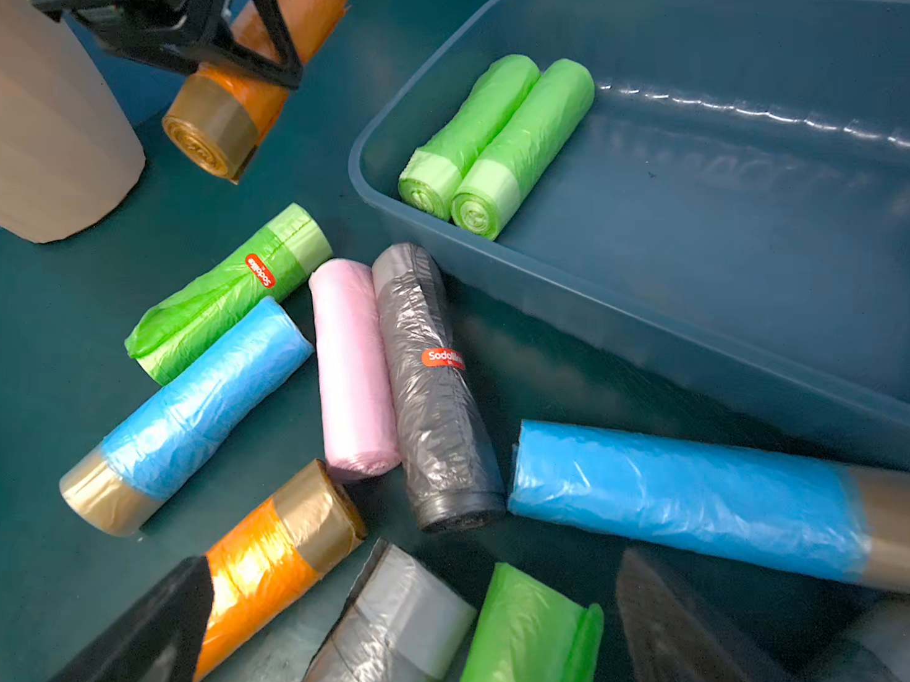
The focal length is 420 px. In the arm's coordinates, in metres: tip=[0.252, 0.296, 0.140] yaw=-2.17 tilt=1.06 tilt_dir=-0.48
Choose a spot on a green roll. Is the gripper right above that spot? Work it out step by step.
Green roll: at (522, 660)
Where the gripper would land: (454, 617)
Offset right in the image ≈ 0.024 m
Offset up in the image ≈ -0.012 m
Image right, in the arm's axes = (cos(yaw), sin(yaw)) = (cos(-2.17), sin(-2.17)) = (-0.564, -0.826)
Image up, in the arm's axes = (-sin(yaw), cos(yaw)) = (0.826, -0.564)
Move = offset right × image right + offset up × image up = 0.024 × (-0.564, -0.826) + (-0.012) × (0.826, -0.564) = (-0.023, -0.013) m
Target = tip + move = (0.252, 0.296) + (-0.023, -0.013) = (0.229, 0.283) m
Distance to move = √((-0.023)² + (-0.013)²) = 0.026 m
Lined up (within 0.02 m)? 0.026 ≥ 0.02, so no
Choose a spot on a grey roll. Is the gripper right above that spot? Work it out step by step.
Grey roll: at (383, 653)
Where the gripper would land: (454, 617)
Offset right in the image ≈ -0.028 m
Offset up in the image ≈ -0.012 m
Image right, in the arm's axes = (cos(yaw), sin(yaw)) = (cos(-2.17), sin(-2.17)) = (-0.564, -0.826)
Image up, in the arm's axes = (-sin(yaw), cos(yaw)) = (0.826, -0.564)
Move = offset right × image right + offset up × image up = -0.028 × (-0.564, -0.826) + (-0.012) × (0.826, -0.564) = (0.006, 0.030) m
Target = tip + move = (0.252, 0.296) + (0.006, 0.030) = (0.258, 0.326) m
Distance to move = √(0.006² + 0.030²) = 0.031 m
Lined up (within 0.02 m)? 0.031 ≥ 0.02, so no
